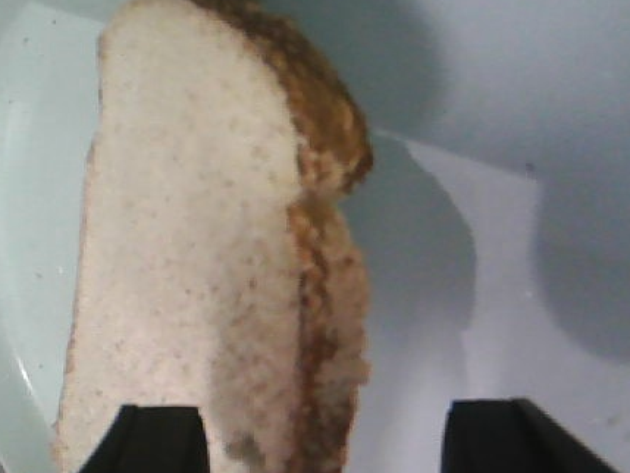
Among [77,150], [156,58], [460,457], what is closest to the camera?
[460,457]

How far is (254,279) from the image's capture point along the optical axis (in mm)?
123

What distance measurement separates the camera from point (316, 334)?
0.11m

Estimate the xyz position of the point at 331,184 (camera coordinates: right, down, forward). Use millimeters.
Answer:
(3, -8, 113)

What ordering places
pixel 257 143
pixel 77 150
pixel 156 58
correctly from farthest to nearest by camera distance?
pixel 77 150 → pixel 156 58 → pixel 257 143

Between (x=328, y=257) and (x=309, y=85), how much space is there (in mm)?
27

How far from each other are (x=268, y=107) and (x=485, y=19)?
0.152ft

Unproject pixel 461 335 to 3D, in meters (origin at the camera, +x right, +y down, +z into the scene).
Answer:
(0.029, 0.019, 0.142)

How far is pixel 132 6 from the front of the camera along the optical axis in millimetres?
152

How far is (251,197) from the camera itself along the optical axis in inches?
4.80

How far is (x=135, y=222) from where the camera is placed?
160 mm

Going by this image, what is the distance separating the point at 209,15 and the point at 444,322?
2.87 inches

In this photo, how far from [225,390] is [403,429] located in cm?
4.3

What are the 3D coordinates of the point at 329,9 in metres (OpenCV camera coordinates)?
(0.003, -0.048, 0.156)

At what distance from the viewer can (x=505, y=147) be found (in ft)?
0.44

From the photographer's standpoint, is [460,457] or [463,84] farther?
[463,84]

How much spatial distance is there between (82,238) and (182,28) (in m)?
0.07

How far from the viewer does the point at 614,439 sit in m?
0.12

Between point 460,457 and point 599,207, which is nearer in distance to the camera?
point 460,457

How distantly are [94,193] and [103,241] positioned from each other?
1.2 cm

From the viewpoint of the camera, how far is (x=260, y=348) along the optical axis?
12.3cm

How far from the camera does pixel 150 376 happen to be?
157mm

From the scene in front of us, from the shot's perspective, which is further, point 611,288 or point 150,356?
point 150,356
